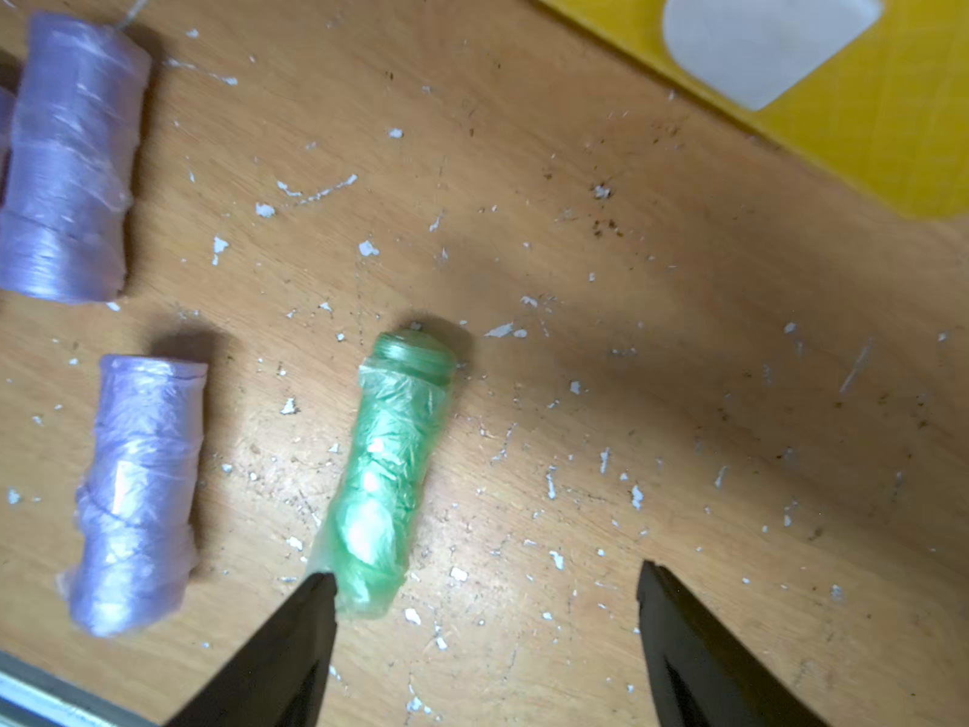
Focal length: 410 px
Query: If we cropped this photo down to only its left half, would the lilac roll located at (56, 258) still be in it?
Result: Yes.
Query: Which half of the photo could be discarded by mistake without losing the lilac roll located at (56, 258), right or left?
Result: Right.
